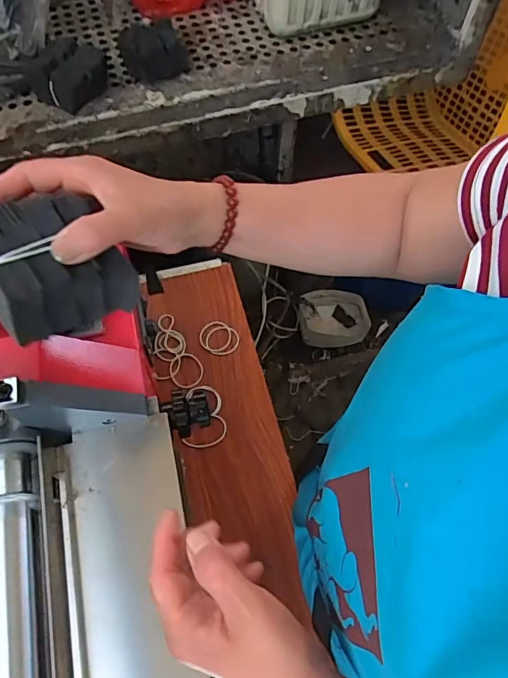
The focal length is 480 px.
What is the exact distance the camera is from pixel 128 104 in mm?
766

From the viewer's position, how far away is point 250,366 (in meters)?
0.669

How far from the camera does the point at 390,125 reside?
1.338 meters

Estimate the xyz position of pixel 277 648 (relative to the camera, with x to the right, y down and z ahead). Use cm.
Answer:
(1.3, 17.2, 25.7)

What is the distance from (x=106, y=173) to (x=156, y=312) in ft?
1.266

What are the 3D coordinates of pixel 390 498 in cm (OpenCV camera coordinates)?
(6.9, 8.2, 24.2)

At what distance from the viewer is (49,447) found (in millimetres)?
416

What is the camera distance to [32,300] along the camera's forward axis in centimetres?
28.6

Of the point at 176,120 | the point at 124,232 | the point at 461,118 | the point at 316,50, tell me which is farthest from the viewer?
the point at 461,118

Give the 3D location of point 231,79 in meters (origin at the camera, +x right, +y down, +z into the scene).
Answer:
(-0.036, -0.407, 0.793)

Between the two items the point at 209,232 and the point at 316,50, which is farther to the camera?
the point at 316,50

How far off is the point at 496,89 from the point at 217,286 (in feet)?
3.066

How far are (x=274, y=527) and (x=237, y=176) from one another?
101.6cm

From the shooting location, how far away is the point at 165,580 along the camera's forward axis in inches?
11.47

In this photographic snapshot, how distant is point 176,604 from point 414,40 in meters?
0.910

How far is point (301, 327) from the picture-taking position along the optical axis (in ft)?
4.571

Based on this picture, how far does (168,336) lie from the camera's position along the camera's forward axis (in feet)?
2.261

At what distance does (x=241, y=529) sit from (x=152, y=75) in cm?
69.4

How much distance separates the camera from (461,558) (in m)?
0.200

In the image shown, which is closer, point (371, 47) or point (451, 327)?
point (451, 327)

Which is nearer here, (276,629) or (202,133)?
(276,629)

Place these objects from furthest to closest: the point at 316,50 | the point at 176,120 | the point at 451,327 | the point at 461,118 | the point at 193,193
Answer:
the point at 461,118 → the point at 316,50 → the point at 176,120 → the point at 193,193 → the point at 451,327

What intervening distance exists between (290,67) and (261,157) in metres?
0.651
